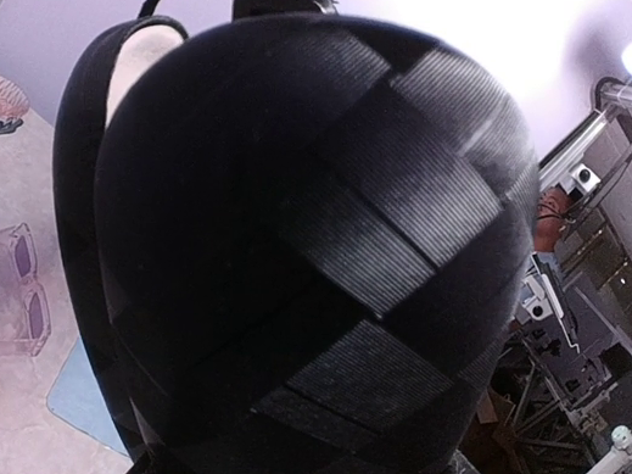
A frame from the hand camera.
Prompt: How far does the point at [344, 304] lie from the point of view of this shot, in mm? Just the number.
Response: 50

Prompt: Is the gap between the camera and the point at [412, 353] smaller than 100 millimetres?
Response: yep

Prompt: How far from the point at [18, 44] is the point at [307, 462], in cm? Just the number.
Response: 90.5

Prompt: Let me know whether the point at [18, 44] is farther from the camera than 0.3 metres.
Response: yep

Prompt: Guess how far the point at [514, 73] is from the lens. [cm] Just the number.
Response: 67.4

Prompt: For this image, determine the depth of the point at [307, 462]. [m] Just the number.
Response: 0.061

